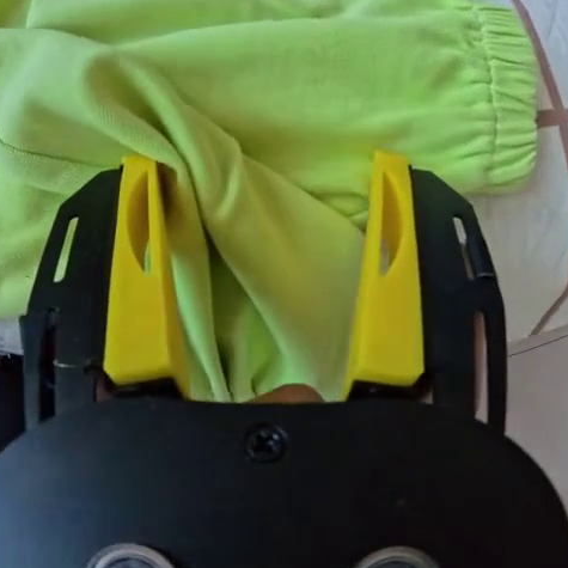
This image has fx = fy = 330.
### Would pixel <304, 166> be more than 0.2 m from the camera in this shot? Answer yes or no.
No.

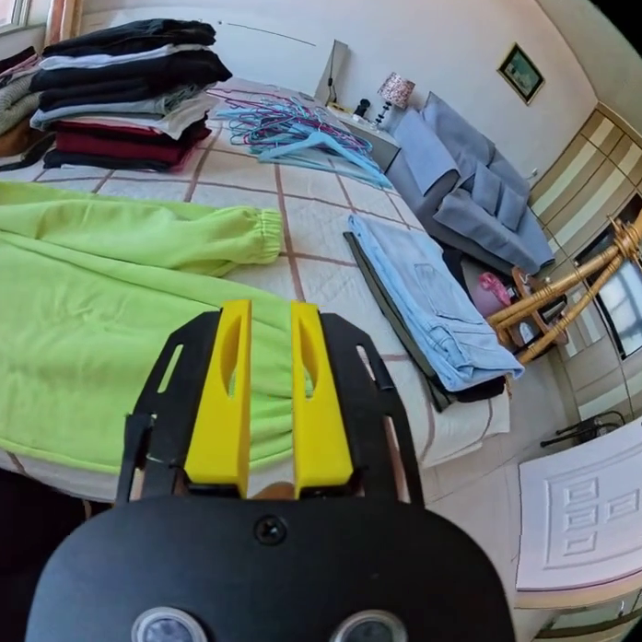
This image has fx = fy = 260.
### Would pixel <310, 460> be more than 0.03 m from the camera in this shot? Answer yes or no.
Yes.

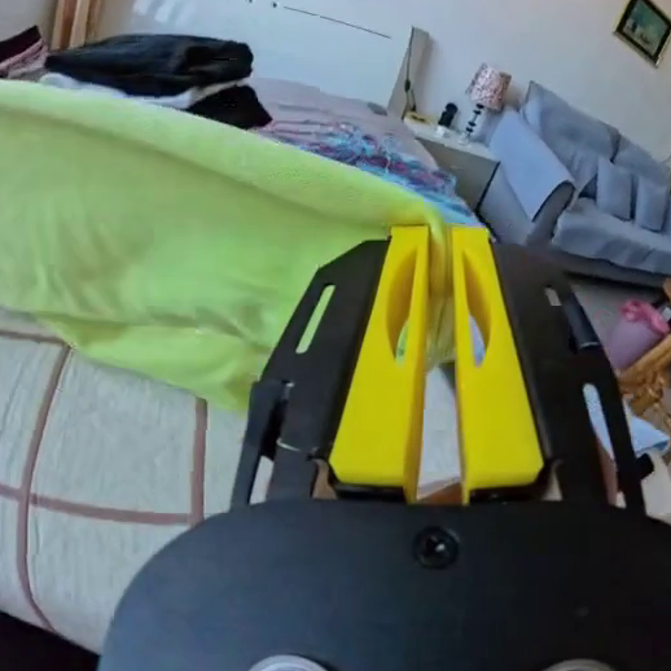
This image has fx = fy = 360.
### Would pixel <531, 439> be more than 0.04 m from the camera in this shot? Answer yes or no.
Yes.

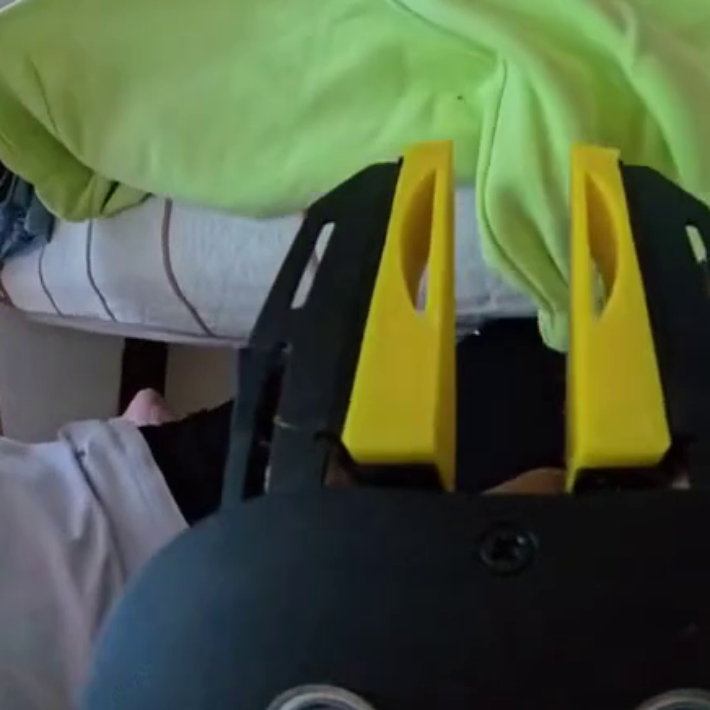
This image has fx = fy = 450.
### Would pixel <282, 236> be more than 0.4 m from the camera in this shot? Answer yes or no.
No.

